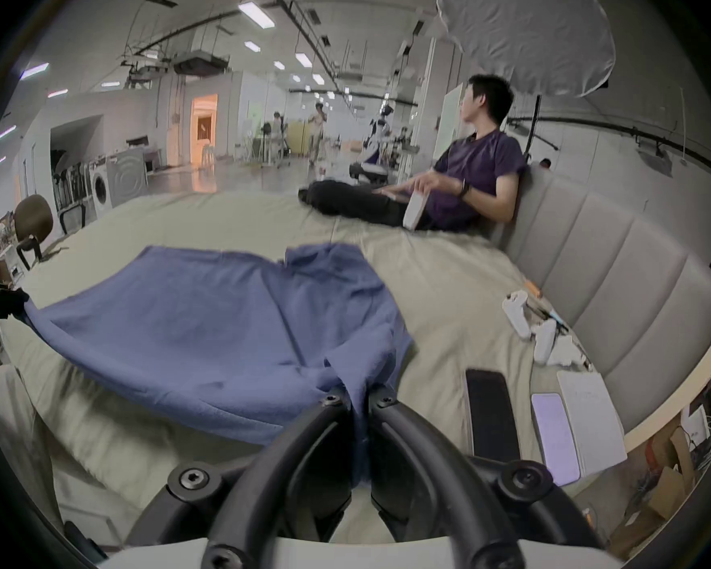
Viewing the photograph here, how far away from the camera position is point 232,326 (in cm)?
32.5

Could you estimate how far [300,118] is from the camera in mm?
5570

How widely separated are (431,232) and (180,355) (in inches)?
31.70

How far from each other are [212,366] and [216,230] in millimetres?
492

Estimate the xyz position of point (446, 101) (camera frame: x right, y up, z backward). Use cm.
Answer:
(170.4, 350.5, -324.6)

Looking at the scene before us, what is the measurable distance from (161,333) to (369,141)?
170.10 inches

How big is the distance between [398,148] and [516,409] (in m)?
4.349

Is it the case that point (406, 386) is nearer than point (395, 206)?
Yes

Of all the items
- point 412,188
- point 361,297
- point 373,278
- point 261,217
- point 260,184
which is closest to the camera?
point 361,297

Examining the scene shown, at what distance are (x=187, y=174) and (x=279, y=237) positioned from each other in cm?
602.7

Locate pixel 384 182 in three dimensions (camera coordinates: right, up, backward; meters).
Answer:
(0.520, 1.887, -3.947)

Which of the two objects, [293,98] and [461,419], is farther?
[293,98]

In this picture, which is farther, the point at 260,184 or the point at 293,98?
the point at 293,98

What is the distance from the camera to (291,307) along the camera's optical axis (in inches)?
15.05

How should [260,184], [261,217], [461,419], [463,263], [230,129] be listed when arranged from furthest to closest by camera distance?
[230,129] > [260,184] > [261,217] > [463,263] > [461,419]

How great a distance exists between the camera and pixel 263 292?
1.319 ft

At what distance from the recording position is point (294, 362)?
29.4 centimetres

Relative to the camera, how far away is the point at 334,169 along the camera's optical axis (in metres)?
4.915

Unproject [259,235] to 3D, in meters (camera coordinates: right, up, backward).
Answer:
(-0.268, 0.136, -0.597)

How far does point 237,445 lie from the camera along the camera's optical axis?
0.183 metres

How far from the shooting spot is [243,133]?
17.408 ft

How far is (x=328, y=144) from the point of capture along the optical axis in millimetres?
6029

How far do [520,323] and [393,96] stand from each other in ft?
24.333
